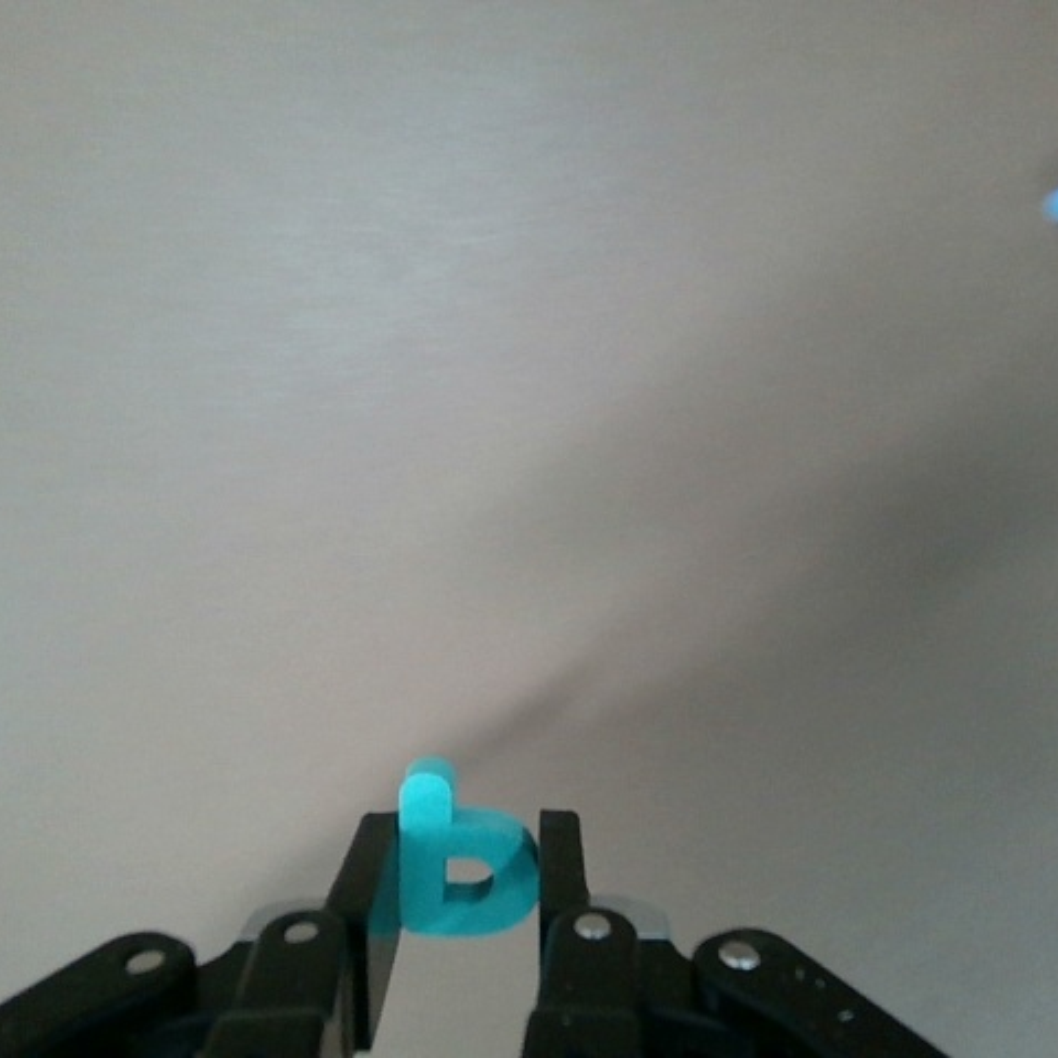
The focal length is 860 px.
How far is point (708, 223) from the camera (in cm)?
20.8
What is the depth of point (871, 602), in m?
0.226
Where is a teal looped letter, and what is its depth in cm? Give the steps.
Location: (441, 832)
Edges: (400, 847), (534, 847)
Apparent size = 534 - 400 = 134 px
True size ≈ 2.3 cm
Depth = focal length * true size / apparent size = 860 * 2.3 / 134 = 14.8 cm
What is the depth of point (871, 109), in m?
0.199
